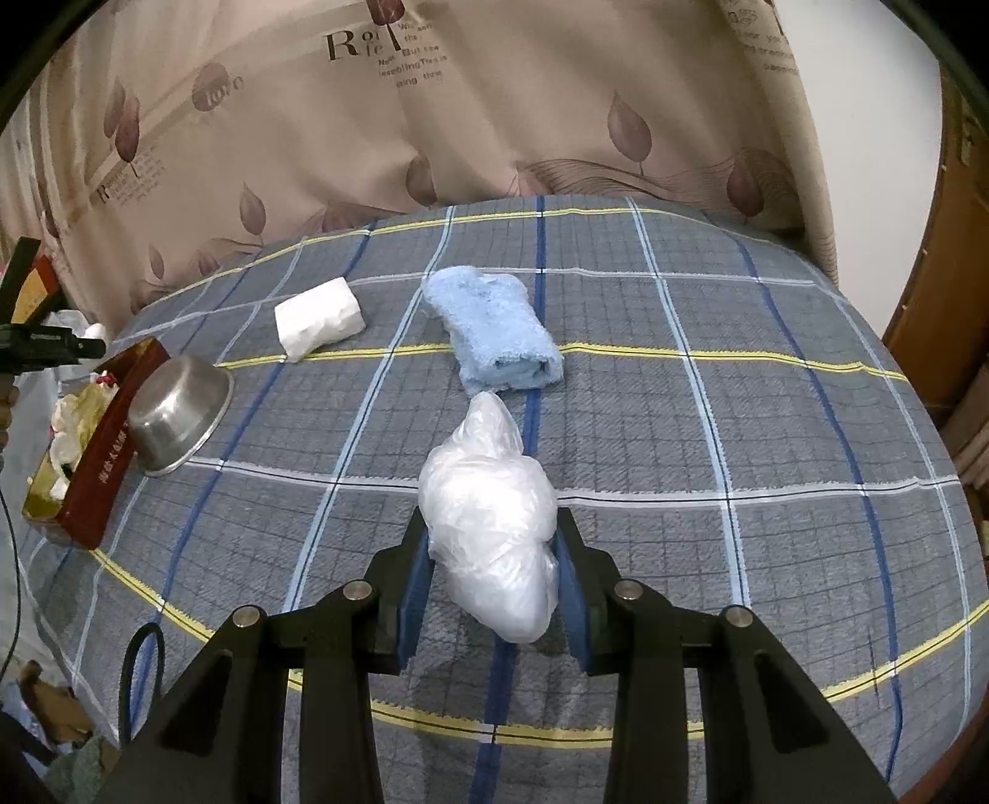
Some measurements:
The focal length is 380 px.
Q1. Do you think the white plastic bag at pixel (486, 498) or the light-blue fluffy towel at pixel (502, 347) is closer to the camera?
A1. The white plastic bag is closer.

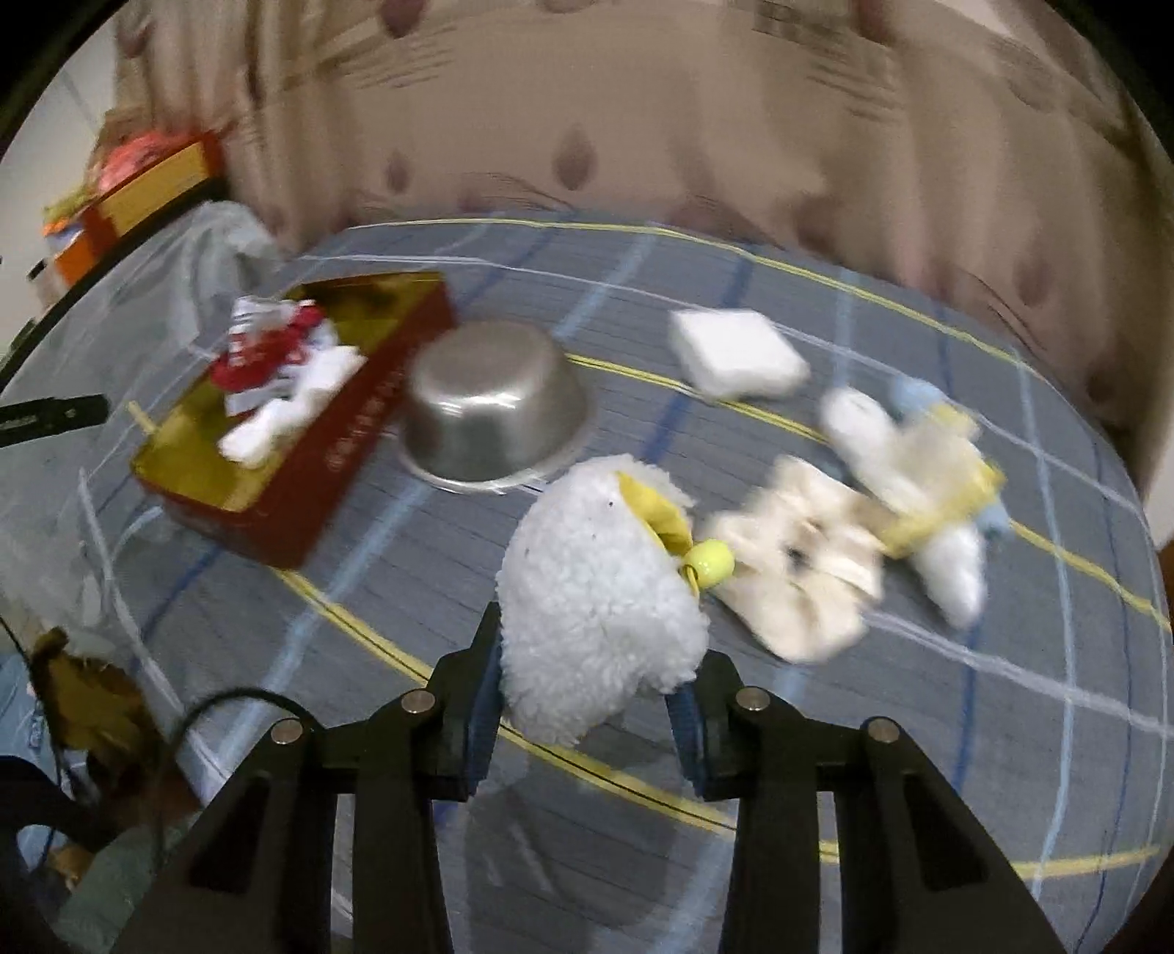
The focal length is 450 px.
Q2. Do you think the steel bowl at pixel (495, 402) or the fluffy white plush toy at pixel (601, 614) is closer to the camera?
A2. The fluffy white plush toy is closer.

